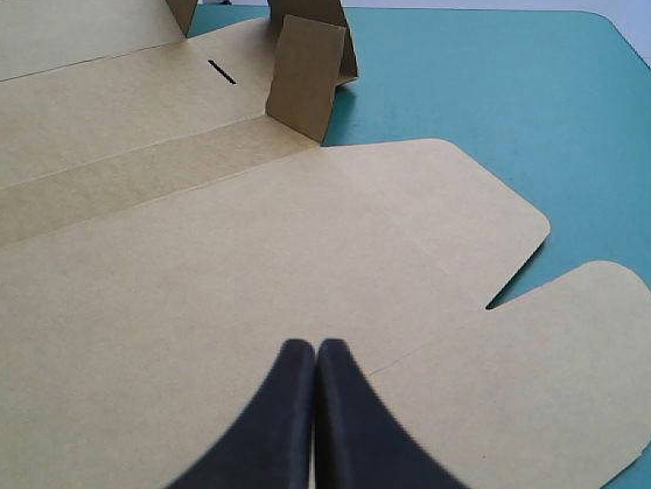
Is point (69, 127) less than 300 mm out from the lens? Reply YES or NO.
NO.
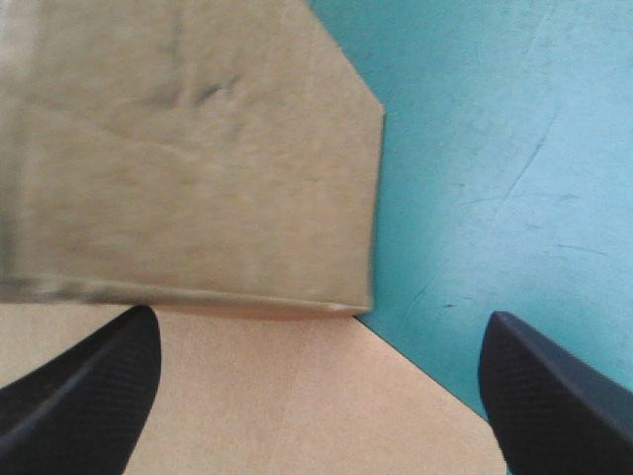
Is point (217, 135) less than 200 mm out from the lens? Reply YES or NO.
YES.
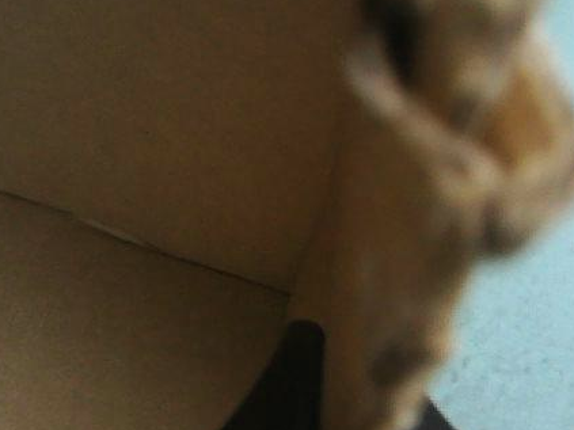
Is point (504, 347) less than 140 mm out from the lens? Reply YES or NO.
NO.
